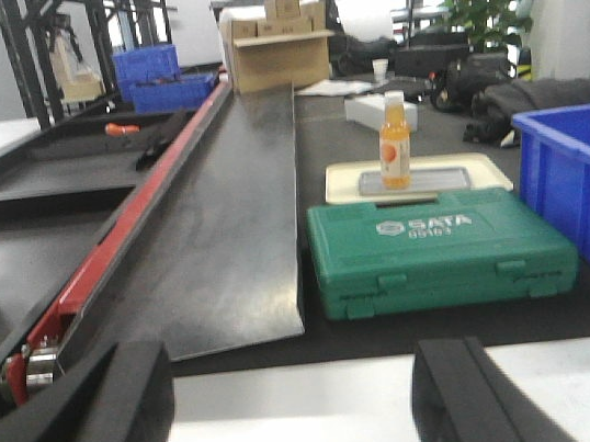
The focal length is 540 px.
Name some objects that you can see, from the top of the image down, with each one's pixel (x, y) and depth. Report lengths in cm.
1. cardboard box: [301, 24]; 258.6 cm
2. cardboard box: [239, 29]; 256.7 cm
3. cardboard box: [258, 64]; 255.9 cm
4. black backpack: [454, 89]; 183.6 cm
5. blue plastic bin: [190, 91]; 293.5 cm
6. orange juice bottle: [395, 133]; 113.3 cm
7. beige plastic tray: [341, 179]; 125.9 cm
8. green tool case: [475, 246]; 74.4 cm

